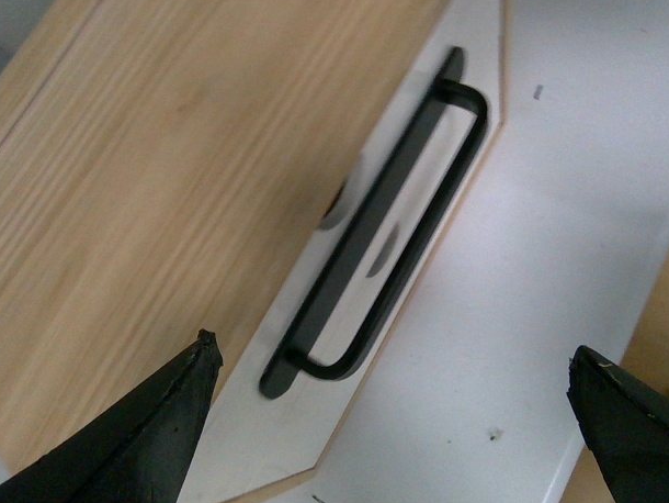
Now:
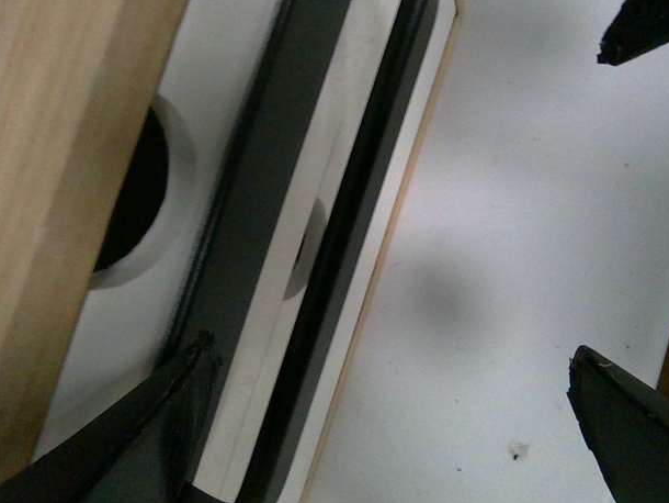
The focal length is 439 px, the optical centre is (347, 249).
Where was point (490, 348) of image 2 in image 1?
[487, 356]
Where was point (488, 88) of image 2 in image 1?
[515, 177]
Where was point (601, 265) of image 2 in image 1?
[575, 311]
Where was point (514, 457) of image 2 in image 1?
[491, 438]
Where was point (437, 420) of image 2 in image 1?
[438, 402]
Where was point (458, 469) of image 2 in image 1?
[449, 441]
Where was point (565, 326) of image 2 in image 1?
[543, 349]
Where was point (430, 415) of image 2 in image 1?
[434, 398]
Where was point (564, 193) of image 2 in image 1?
[556, 257]
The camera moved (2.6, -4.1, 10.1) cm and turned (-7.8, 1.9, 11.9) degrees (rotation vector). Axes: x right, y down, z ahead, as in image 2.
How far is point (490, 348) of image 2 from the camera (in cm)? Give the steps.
In image 1: (487, 356)
Lens distortion: small
With the camera's turn undone = (487, 356) rotated by (7.8, -1.9, -11.9) degrees = (481, 266)
Parallax in y = 266 - 348 = -82 px
Pixels from centre = 266 - 249 = 17 px
Depth = (focal length * move down - pixels from centre * move ahead) / parallax = (439 * (-4.1) - 17 * 10.1) / (-82) = (-1799.9 - 171.7) / (-82) = -1971.6 / (-82) = 24.0 cm
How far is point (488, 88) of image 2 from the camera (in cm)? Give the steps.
In image 1: (515, 177)
Lens distortion: small
With the camera's turn undone = (515, 177) rotated by (7.8, -1.9, -11.9) degrees = (479, 82)
Parallax in x = 479 - 488 = -9 px, too small to triangulate
Depth by eye: about 26.2 cm
